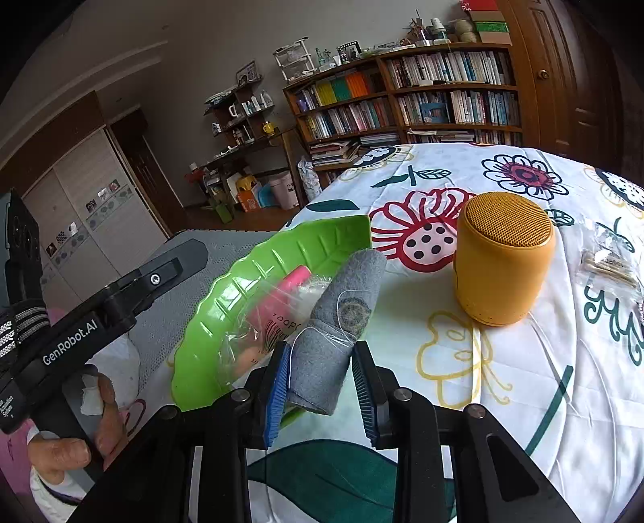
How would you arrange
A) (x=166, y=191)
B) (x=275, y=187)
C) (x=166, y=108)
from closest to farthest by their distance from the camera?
(x=275, y=187), (x=166, y=108), (x=166, y=191)

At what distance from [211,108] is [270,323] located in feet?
9.222

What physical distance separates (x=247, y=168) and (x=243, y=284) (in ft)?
9.397

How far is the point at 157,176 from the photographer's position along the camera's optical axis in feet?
11.832

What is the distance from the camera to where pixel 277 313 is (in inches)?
7.69

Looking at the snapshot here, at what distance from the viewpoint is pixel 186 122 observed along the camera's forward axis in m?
2.479

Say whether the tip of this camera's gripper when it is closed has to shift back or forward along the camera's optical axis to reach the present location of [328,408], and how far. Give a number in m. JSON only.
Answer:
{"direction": "back", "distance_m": 0.025}

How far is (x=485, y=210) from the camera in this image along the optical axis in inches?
5.00

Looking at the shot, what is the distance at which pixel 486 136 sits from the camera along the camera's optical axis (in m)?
1.041

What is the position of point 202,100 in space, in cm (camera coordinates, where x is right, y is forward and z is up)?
(-143.9, 208.0, 216.9)

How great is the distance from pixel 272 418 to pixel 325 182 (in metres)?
2.124

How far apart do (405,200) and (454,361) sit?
23.0 cm

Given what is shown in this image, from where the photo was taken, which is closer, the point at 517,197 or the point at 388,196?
the point at 517,197

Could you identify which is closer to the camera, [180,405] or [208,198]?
[180,405]

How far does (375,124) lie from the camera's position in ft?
4.654

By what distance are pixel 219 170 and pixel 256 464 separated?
2.998 meters

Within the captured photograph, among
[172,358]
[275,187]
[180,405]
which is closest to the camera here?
[180,405]

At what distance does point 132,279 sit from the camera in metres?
0.092

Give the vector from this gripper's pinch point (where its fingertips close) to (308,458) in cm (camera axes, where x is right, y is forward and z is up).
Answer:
(-1.1, 1.1, -8.4)

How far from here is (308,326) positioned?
114 mm

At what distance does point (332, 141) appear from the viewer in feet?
5.530

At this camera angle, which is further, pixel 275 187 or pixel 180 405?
pixel 275 187

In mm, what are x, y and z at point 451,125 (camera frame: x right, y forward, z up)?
(754, 1100, 934)

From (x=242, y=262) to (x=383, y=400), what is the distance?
0.226 metres

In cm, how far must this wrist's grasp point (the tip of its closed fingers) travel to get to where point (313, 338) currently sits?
2.4

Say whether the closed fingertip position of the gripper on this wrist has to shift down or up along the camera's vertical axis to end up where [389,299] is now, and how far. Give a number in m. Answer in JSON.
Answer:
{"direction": "up", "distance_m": 0.022}

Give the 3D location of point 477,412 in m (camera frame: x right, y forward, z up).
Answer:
(0.050, 0.062, -0.042)
